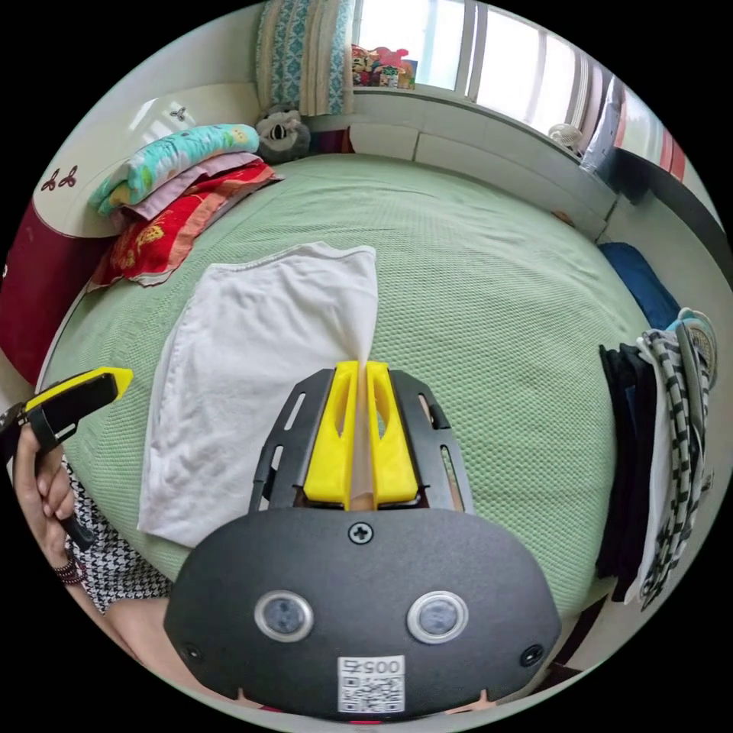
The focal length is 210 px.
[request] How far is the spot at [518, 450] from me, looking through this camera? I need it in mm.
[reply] About 192 mm
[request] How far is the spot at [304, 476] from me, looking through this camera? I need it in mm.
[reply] About 64 mm
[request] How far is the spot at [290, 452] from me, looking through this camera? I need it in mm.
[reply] About 70 mm
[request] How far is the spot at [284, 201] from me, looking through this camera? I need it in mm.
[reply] About 443 mm
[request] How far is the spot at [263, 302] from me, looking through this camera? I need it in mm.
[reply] About 243 mm
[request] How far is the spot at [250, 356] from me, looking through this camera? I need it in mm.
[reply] About 210 mm
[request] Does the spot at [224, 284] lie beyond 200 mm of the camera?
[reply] Yes
